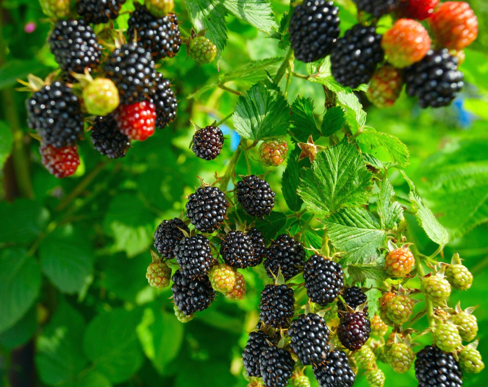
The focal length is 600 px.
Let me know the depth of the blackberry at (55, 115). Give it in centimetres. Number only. 22.1
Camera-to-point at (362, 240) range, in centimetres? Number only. 26.2
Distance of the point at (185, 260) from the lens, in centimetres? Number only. 24.9
